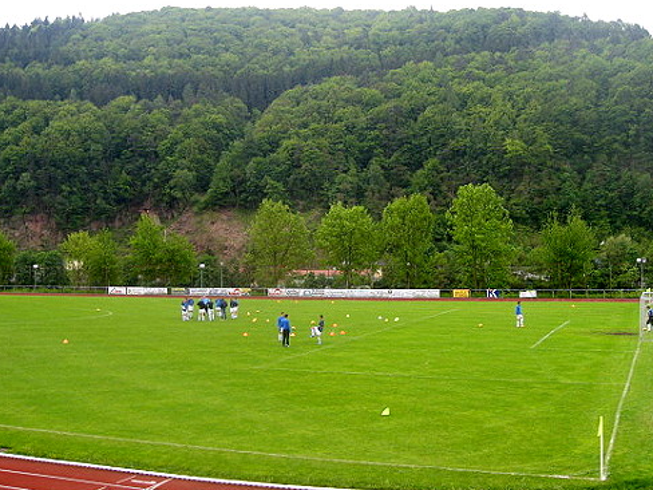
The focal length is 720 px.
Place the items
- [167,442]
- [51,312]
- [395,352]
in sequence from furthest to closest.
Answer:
[51,312], [395,352], [167,442]

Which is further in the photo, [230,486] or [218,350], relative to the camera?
[218,350]

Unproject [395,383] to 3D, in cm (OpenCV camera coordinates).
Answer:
(253, 508, 2629)

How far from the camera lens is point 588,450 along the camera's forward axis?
679 inches

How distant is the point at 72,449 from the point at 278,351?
1758 centimetres

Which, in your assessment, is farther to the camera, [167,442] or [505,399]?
[505,399]

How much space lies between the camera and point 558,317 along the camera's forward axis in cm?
5390

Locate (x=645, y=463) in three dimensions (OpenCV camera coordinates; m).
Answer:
(7.32, 5.02, 16.29)

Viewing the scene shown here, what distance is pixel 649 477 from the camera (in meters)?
15.4

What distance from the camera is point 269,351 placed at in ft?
116

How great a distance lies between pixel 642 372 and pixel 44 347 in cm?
2837

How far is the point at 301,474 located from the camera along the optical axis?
1598 cm

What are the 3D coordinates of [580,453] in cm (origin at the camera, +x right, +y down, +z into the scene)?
(607, 498, 1705)

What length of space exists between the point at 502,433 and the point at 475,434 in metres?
0.74

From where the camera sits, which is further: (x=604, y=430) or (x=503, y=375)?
(x=503, y=375)

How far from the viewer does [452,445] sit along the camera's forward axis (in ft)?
58.9

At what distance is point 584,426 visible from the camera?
19608 mm

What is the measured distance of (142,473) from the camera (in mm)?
16358

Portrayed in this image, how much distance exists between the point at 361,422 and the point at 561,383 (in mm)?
9140

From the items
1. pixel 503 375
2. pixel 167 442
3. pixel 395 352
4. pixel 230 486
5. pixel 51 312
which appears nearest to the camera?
pixel 230 486

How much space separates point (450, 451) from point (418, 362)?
14.1 metres

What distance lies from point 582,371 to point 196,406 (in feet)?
50.4

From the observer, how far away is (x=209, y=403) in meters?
23.1
